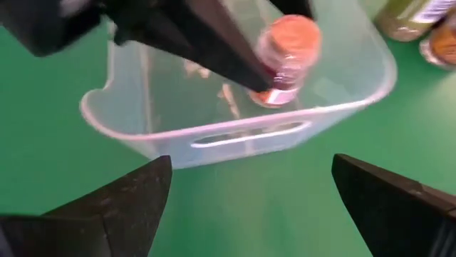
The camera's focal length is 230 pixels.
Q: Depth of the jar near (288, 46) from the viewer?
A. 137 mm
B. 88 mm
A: A
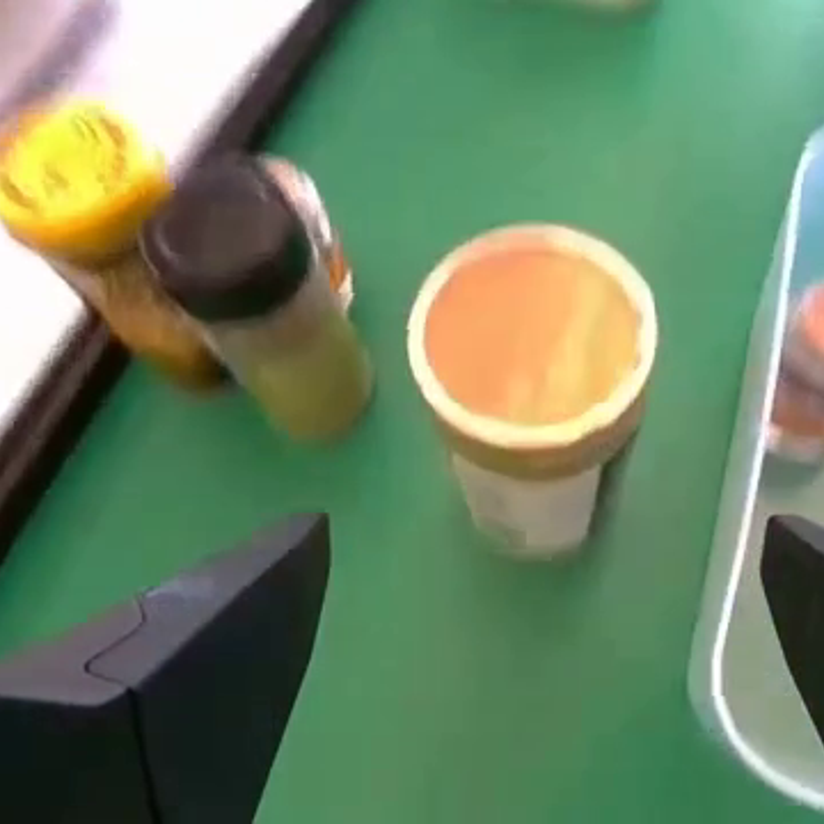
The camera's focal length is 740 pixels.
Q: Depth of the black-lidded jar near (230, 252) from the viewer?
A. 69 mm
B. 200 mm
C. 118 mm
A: B
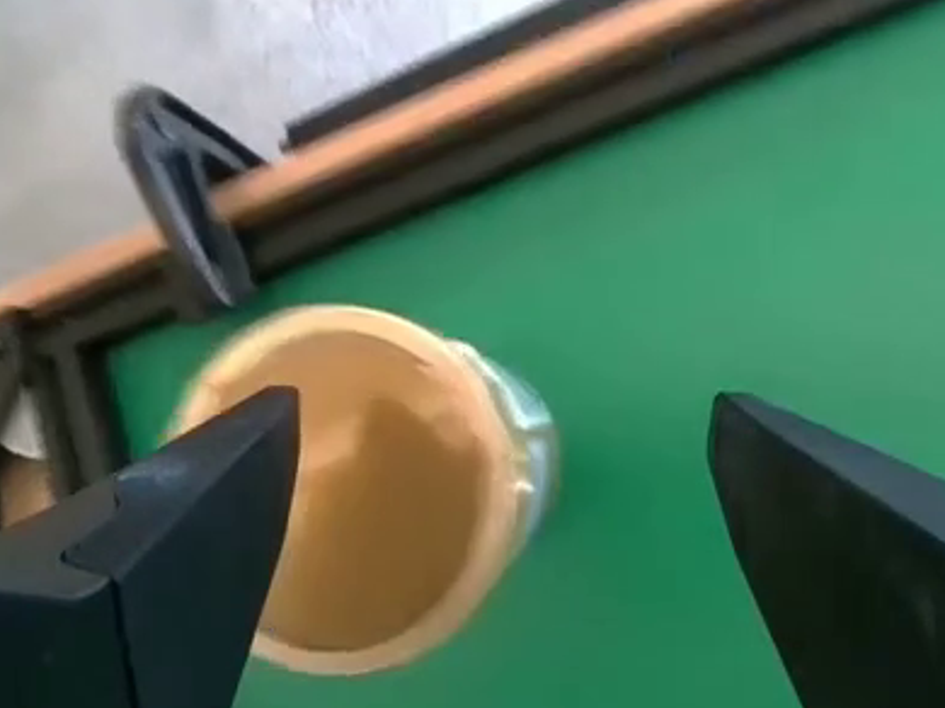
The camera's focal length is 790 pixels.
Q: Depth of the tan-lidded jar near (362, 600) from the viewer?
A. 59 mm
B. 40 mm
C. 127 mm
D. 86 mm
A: C
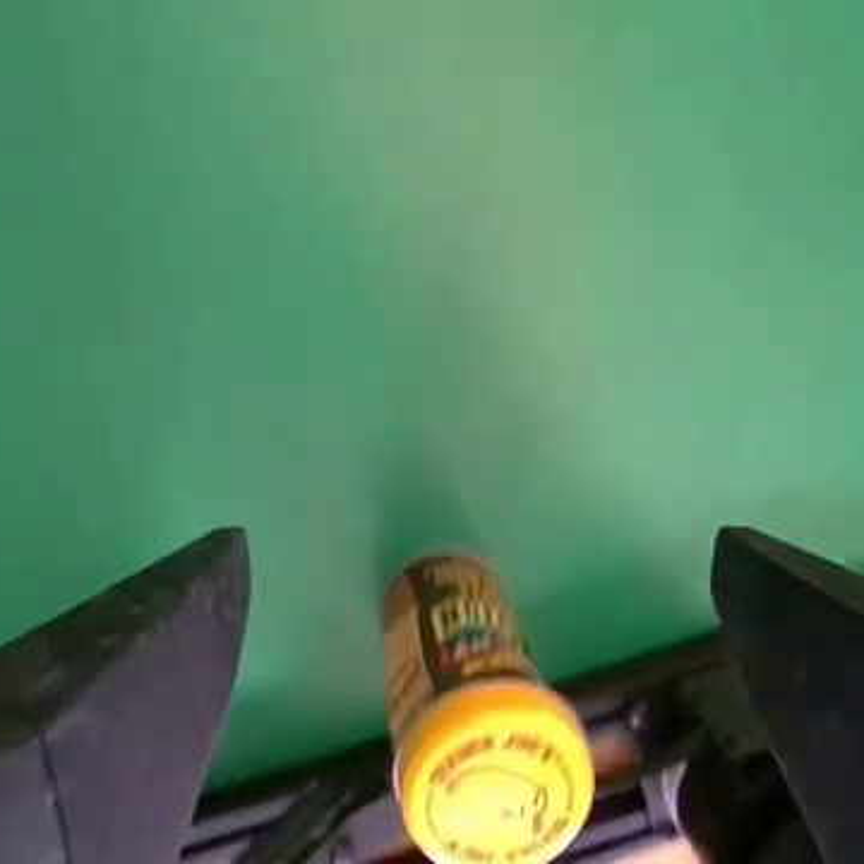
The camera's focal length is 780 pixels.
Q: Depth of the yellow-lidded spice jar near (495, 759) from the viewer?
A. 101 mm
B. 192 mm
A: B
